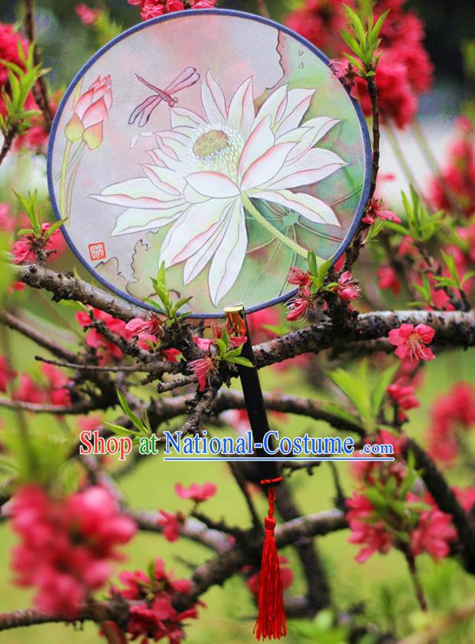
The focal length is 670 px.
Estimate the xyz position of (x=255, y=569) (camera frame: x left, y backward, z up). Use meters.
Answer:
(-0.02, -0.89, -0.33)

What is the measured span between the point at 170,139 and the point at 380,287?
50 centimetres

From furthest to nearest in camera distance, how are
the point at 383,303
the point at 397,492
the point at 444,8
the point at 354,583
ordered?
the point at 444,8 > the point at 354,583 > the point at 383,303 > the point at 397,492

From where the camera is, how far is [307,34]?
111cm

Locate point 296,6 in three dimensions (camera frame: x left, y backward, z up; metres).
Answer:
(-0.10, -1.10, 0.52)

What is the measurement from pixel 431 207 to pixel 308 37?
1.24 feet

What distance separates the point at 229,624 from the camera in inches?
58.6

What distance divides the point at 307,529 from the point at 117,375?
302mm

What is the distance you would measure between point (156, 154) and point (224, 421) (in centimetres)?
63

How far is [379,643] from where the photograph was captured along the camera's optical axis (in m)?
0.98

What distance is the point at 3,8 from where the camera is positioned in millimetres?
4621

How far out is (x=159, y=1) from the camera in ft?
2.22

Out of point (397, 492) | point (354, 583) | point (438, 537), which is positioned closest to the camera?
point (397, 492)

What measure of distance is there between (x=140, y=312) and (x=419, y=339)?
26 centimetres

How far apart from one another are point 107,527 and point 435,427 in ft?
5.22

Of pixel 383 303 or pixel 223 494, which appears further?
pixel 223 494

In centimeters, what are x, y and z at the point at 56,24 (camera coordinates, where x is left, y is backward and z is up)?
(55, -202, 90)

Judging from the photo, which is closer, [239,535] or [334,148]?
[334,148]

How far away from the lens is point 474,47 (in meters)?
1.26

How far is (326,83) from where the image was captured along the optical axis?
621mm

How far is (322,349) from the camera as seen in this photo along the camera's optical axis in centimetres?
66

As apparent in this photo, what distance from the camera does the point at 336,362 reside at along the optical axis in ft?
3.05

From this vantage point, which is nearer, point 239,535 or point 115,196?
point 115,196
